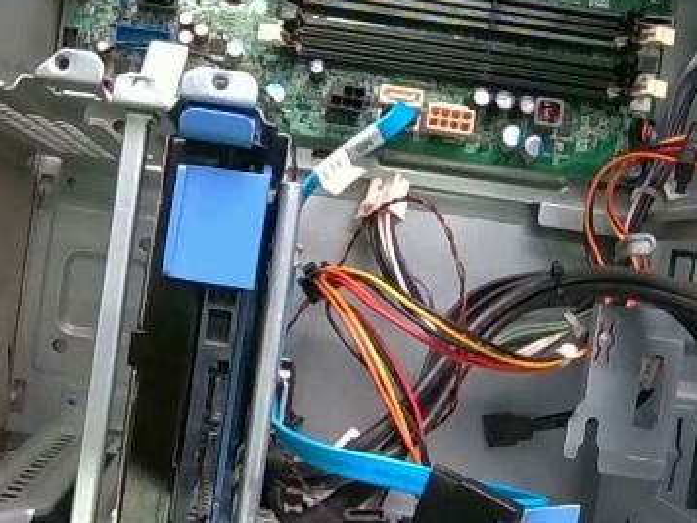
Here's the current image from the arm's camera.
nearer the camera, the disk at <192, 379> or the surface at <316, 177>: The disk at <192, 379>
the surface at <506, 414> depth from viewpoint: 34.0 cm
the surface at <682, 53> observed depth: 34.4 cm
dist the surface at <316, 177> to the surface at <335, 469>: 9.8 cm
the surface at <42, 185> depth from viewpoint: 31.6 cm
